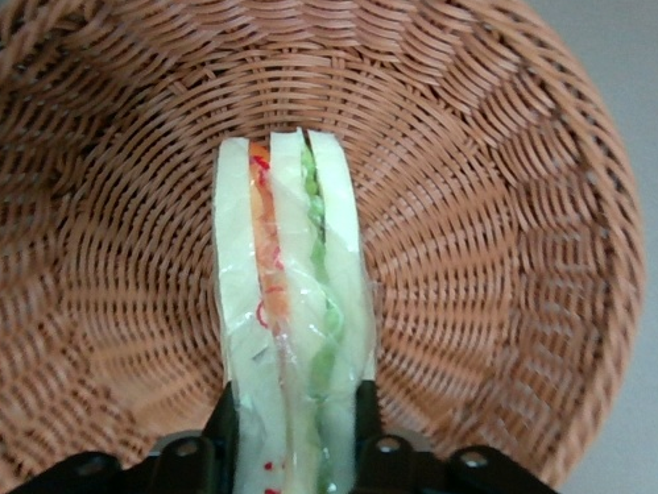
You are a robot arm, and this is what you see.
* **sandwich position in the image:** x=292, y=310
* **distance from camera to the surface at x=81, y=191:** 23.6 cm
